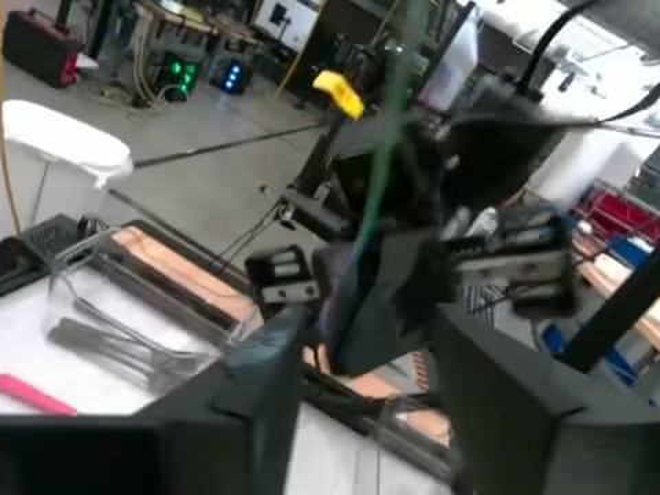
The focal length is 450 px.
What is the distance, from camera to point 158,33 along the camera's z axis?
4494mm

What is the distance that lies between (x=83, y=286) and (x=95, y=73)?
13.641 ft

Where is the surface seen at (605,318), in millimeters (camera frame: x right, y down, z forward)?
(370, 95, 599)

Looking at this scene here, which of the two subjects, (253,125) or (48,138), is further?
(253,125)

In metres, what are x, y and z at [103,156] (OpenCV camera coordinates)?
(-0.847, -0.342, 1.648)

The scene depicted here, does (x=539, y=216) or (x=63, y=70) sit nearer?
(x=539, y=216)

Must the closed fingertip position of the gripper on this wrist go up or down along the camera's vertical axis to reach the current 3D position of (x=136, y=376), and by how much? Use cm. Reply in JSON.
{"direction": "down", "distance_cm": 15.3}

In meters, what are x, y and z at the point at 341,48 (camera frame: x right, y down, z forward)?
(0.147, -2.553, 5.738)

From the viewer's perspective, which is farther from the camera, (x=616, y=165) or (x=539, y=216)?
(x=616, y=165)

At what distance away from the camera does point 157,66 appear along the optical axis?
182.19 inches

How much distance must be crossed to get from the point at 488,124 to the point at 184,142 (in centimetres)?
406.0

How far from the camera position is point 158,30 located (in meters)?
4.465

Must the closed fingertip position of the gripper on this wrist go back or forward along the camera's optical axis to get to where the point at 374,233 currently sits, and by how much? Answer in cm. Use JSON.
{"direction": "forward", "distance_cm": 13.9}

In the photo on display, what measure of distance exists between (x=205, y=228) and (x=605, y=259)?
269.5 centimetres

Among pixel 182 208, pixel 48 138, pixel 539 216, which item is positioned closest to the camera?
pixel 539 216

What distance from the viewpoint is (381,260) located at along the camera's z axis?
22.4 centimetres

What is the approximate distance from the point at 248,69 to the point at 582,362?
6179mm

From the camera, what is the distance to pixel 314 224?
1116 millimetres

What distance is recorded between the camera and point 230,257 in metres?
2.760

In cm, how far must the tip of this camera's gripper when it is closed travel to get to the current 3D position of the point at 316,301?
17.4

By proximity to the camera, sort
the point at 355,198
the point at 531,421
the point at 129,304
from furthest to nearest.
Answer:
the point at 129,304 → the point at 355,198 → the point at 531,421

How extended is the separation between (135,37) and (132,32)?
100 mm

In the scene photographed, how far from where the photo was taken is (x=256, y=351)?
0.078m

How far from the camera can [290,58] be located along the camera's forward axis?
588.4 cm

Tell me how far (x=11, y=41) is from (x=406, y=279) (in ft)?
14.349

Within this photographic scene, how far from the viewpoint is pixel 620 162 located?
5360 mm

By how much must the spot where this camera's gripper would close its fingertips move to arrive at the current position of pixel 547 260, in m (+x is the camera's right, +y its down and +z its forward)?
(0.098, -0.014, 0.108)
